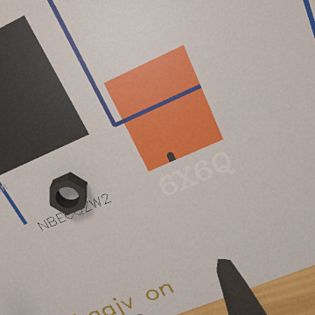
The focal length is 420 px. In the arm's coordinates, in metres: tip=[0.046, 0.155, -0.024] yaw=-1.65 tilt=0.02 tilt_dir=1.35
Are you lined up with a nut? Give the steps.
Nut: pixel (65, 202)
Spot straight below the gripper: (88, 193)
Offset right in the image ≈ -0.011 m
Offset up in the image ≈ -0.003 m
Image right, in the arm's axes = (cos(yaw), sin(yaw)) = (cos(-1.65), sin(-1.65)) = (-0.079, -0.997)
Image up, in the arm's axes = (-sin(yaw), cos(yaw)) = (0.997, -0.079)
Move = offset right × image right + offset up × image up = -0.011 × (-0.079, -0.997) + (-0.003) × (0.997, -0.079) = (-0.002, 0.011) m
Target = tip + move = (0.046, 0.155) + (-0.002, 0.011) = (0.044, 0.166) m
Length of the move = √((-0.002)² + 0.011²) = 0.011 m
Lined up (within 0.02 m)? 0.011 < 0.02, so yes
